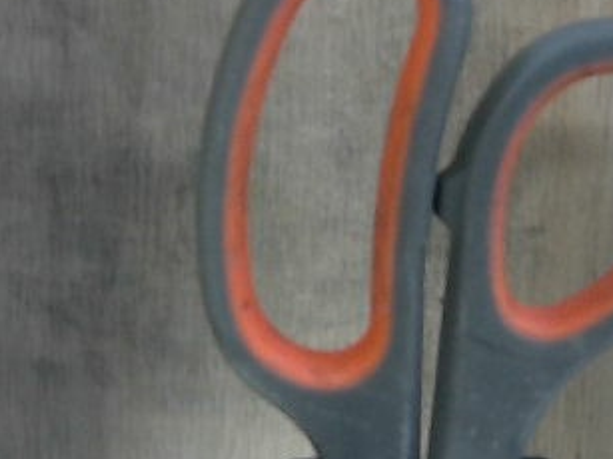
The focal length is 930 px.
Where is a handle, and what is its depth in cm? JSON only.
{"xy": [354, 396], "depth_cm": 14.1}
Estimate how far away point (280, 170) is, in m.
0.220
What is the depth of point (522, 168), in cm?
22.2
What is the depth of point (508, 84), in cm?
13.5
